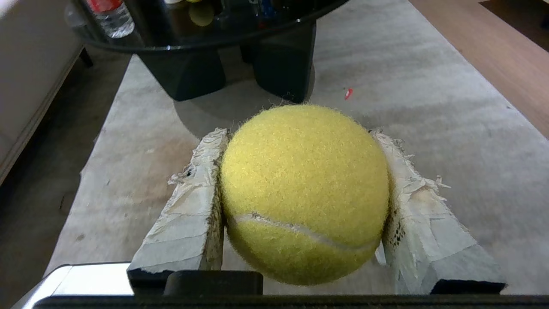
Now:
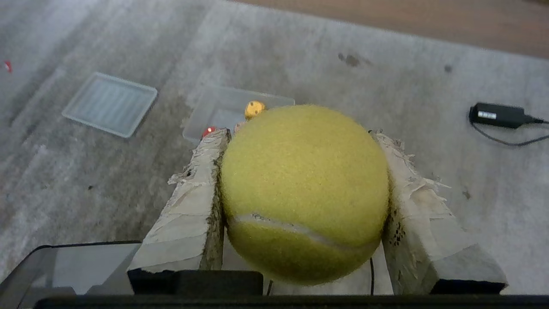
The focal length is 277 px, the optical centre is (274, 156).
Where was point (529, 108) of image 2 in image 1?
out of view
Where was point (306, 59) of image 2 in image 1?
[426, 164]
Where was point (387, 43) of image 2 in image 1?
[527, 171]
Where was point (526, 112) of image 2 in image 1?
out of view
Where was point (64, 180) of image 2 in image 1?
[161, 214]
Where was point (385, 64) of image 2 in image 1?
[523, 195]
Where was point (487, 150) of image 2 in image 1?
out of view
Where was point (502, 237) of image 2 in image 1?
out of view
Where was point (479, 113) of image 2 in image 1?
out of view
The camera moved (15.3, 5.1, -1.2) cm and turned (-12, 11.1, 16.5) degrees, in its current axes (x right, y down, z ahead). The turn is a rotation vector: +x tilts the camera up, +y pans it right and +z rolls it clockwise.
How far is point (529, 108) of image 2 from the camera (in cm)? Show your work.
Match in image 1: out of view, so can't triangulate
Depth by eye ~ 74.1 cm
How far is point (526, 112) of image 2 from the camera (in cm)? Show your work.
Match in image 1: out of view, so can't triangulate
Depth by eye ~ 73.9 cm
